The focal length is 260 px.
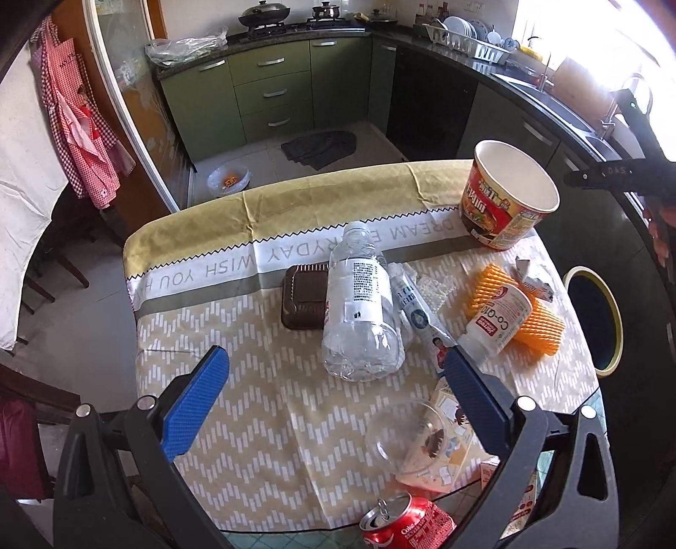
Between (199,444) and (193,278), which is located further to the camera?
(193,278)

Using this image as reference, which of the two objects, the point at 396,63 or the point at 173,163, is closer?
the point at 396,63

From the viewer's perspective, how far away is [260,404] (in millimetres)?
228

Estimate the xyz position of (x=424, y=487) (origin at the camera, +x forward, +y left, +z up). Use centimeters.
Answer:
(17.3, -8.3, -19.7)

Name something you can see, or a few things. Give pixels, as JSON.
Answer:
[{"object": "yellow-rimmed bin", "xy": [596, 321]}, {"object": "clear plastic cup", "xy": [406, 439]}, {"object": "crushed red cola can", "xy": [406, 528]}, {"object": "clear plastic bottle", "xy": [359, 308]}]

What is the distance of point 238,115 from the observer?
129.4 cm

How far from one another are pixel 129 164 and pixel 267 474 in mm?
1205

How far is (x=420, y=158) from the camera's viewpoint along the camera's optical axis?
128.1cm

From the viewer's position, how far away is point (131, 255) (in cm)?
29.8

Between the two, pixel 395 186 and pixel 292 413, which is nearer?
pixel 292 413

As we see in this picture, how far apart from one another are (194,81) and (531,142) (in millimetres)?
1615

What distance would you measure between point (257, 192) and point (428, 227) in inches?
9.31

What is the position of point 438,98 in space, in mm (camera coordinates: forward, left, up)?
(908, -469, 811)

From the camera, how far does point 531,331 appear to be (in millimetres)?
232

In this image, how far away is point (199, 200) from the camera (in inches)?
53.78

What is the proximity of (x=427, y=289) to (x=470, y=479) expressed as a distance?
22.3 centimetres

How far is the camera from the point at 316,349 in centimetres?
25.5

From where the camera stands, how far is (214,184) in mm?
1196
